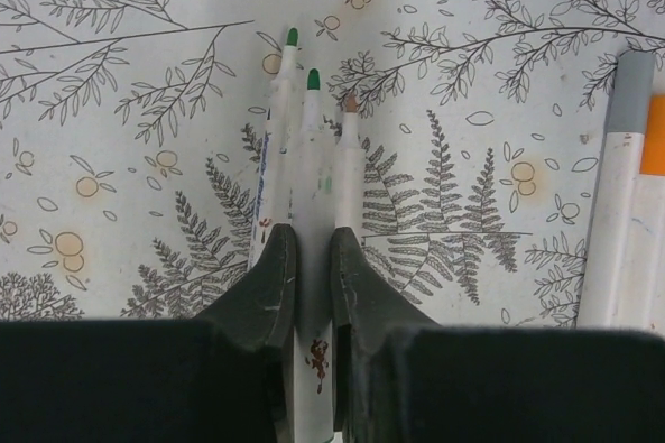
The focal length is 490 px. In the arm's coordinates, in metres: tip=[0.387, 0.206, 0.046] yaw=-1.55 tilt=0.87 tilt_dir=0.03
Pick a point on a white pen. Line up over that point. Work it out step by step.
White pen: at (627, 112)
Spot straight below the gripper: (317, 239)
Error right in the picture ≈ 0.116 m
Error up in the picture ≈ 0.044 m
Picture right, in the arm's axes = (cos(yaw), sin(yaw)) = (cos(-1.55), sin(-1.55)) = (0.021, -1.000)
Picture up, in the arm's axes = (-sin(yaw), cos(yaw)) = (1.000, 0.021)
Move = error right · picture right + error up · picture up = 0.116 · (0.021, -1.000) + 0.044 · (1.000, 0.021) = (0.046, -0.115) m
Goal = tip + move = (0.387, 0.206) + (0.046, -0.115) = (0.433, 0.091) m
Distance to move = √(0.046² + (-0.115)²) = 0.124 m
Lined up before moving (within 0.02 m)? 0.124 ≥ 0.02, so no
